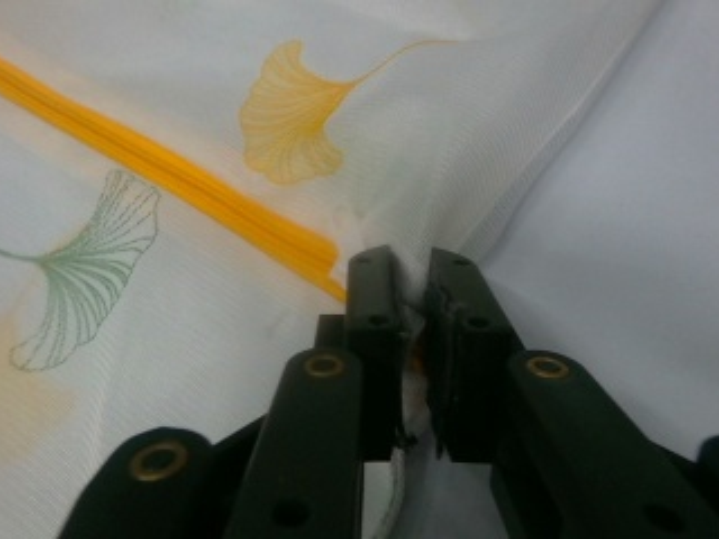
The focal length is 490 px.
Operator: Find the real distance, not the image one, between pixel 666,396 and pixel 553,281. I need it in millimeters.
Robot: Around 35 mm
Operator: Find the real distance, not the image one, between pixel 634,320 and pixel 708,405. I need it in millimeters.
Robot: Around 23 mm
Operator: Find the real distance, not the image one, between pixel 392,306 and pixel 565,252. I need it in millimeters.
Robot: Around 64 mm
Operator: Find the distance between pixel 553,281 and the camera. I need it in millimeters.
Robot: Around 120 mm
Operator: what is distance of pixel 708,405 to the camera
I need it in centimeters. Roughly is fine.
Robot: Around 11 cm
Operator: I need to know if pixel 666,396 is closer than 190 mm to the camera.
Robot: Yes
